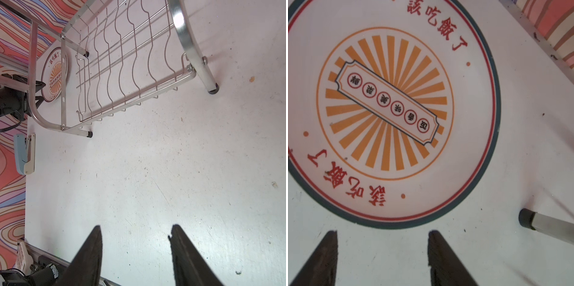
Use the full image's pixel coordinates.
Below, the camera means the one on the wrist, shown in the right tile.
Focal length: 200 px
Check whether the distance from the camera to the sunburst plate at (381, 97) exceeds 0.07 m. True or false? True.
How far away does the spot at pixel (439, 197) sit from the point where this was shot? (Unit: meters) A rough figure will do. ~0.17 m.
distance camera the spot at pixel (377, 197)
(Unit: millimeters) ~145 mm.
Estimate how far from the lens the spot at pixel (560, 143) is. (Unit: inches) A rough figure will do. ~10 in.
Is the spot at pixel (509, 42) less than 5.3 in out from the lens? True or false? False.
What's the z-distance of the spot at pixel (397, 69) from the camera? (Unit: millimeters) ~159 mm.
